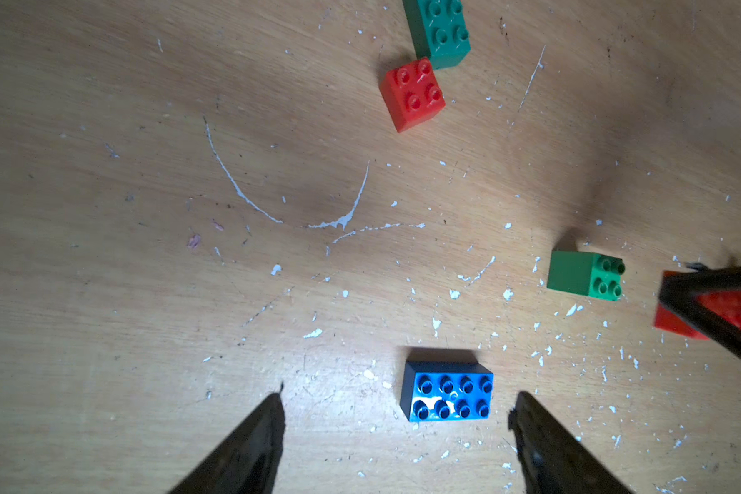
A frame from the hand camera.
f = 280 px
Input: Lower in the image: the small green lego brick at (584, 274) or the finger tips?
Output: The finger tips are lower in the image.
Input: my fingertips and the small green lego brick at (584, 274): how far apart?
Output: The fingertips are 0.195 m from the small green lego brick at (584, 274).
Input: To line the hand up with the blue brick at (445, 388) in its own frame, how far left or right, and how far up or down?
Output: The in-plane displacement from the gripper axis to the blue brick at (445, 388) amounts to 0.039 m to the right and 0.086 m down.
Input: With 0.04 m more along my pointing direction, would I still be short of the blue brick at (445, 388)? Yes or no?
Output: Yes
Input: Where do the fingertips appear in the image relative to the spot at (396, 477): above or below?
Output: In the image, the fingertips are above the spot at (396, 477).
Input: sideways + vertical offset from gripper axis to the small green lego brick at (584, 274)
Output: To line the gripper up with the small green lego brick at (584, 274) in its own frame, it should move 0.150 m to the right and 0.028 m down.
